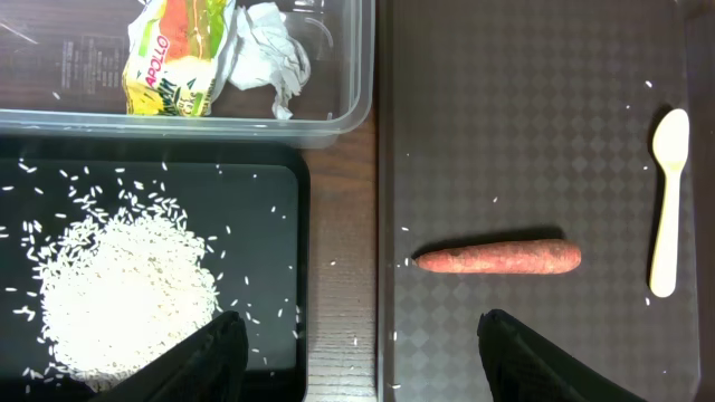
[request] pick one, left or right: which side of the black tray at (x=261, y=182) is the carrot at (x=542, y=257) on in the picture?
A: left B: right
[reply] B
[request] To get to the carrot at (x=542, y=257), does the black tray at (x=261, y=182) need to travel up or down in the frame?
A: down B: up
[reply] A
